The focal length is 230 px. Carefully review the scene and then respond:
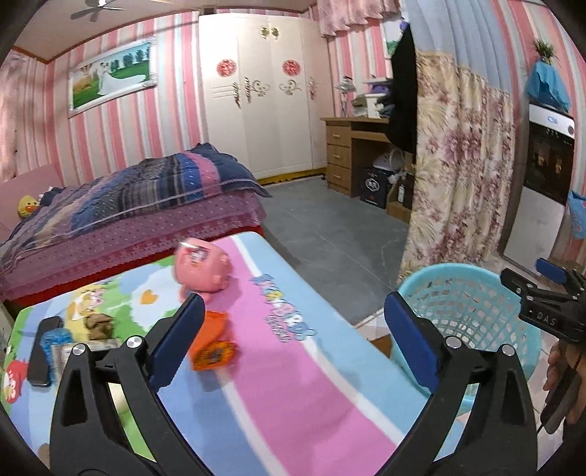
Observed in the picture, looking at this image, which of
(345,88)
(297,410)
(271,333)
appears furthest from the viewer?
(345,88)

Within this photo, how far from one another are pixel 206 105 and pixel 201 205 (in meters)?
1.573

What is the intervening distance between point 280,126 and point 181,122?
1.272 metres

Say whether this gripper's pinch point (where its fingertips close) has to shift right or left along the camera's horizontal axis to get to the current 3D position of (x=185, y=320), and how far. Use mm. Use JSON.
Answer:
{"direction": "left", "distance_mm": 47}

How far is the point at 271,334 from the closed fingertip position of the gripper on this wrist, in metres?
0.154

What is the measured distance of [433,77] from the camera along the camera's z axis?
46.8 centimetres

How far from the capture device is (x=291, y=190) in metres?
2.352

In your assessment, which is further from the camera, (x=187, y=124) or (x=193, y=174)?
(x=187, y=124)

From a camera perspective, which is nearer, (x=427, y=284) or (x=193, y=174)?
(x=427, y=284)

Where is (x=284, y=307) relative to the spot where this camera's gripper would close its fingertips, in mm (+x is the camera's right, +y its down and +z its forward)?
(-11, 65, 164)

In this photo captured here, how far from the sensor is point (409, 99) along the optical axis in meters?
1.007

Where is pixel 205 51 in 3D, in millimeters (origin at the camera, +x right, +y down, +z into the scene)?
(-911, -1885, 1644)

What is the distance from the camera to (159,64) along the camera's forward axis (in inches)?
72.86

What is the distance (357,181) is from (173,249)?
1.642m

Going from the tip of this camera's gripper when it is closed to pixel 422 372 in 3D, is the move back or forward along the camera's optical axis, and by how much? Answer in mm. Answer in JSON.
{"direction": "back", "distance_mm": 68}

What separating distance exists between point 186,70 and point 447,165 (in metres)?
3.001

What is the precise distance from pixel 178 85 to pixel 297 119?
1598 millimetres

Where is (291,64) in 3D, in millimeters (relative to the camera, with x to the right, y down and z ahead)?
(-17, -1965, 2105)

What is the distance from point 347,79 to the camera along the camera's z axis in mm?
1753

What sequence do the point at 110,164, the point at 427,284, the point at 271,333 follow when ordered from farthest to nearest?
1. the point at 110,164
2. the point at 427,284
3. the point at 271,333

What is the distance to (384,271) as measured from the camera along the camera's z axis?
43.04 inches

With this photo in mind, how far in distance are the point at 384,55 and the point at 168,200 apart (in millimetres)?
2333

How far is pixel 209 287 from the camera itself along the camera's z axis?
1.005 feet

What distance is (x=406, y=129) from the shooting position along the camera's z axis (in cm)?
114.1

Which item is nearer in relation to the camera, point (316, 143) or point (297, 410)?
point (297, 410)

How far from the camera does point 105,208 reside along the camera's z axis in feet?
2.648

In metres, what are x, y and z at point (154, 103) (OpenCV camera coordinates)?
(-1.716, -1.611, 2.075)
